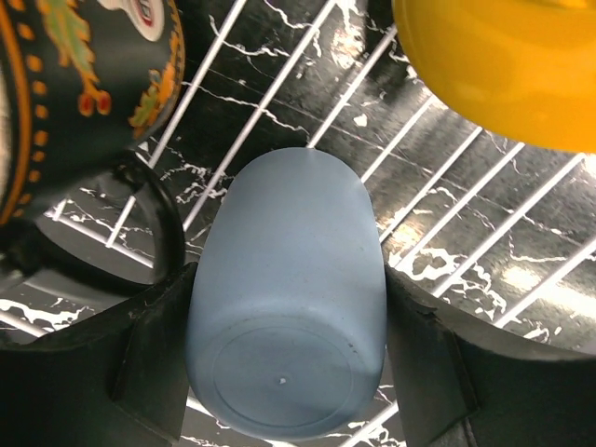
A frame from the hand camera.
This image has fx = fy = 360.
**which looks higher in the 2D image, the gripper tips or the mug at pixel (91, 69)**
The mug at pixel (91, 69)

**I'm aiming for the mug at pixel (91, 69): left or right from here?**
Left

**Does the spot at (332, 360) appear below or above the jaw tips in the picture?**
Below

